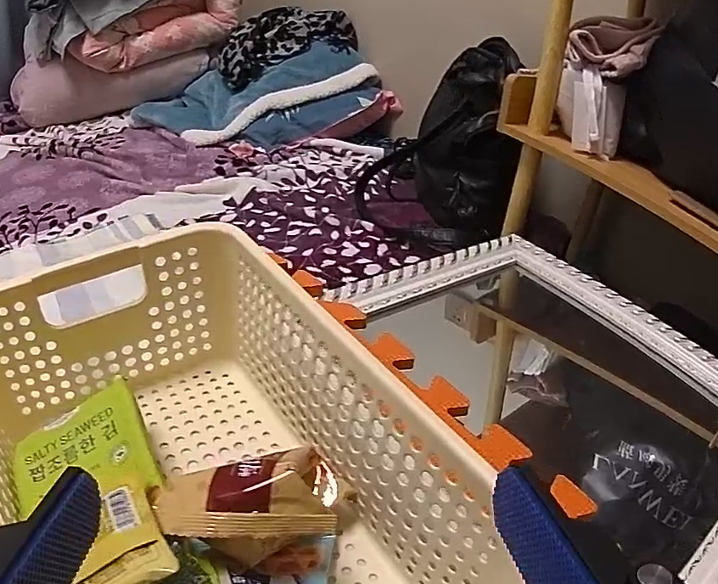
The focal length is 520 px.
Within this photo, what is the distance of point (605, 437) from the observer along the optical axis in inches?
13.86

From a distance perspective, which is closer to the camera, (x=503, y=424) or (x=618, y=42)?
(x=503, y=424)

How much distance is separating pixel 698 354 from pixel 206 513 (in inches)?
17.86

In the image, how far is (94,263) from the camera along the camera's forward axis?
0.930ft

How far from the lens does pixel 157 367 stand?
337 mm

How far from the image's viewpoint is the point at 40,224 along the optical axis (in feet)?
2.423

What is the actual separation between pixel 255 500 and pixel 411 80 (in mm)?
1091

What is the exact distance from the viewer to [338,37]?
3.899 ft

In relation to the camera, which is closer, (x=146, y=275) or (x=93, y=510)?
(x=93, y=510)

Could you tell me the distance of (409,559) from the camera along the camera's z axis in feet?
0.746

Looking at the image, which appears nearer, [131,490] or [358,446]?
[131,490]

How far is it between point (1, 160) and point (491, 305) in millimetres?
1111

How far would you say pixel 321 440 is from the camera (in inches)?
10.92

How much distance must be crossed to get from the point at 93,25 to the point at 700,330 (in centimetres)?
139.2

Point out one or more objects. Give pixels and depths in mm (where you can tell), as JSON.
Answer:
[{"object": "white-framed mirror", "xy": [622, 410]}, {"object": "green seaweed packet", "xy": [83, 444], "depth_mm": 238}, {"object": "yellow-green packet", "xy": [121, 580], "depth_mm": 165}, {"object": "cream perforated basket", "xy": [96, 308]}, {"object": "brown snack packet", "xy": [257, 499], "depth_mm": 197}]

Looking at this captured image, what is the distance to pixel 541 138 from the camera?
57.3cm

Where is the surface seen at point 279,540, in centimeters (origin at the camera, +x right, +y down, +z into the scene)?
(-3.3, 10.8, 20.7)

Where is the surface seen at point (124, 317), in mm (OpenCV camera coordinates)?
(-147, 15, 305)
